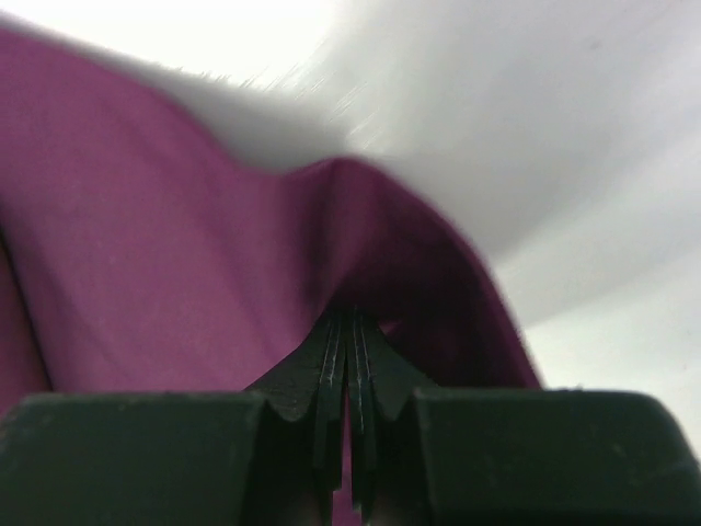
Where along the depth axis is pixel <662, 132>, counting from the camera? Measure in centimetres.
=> 10.5
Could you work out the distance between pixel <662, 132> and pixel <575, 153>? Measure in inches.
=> 0.8
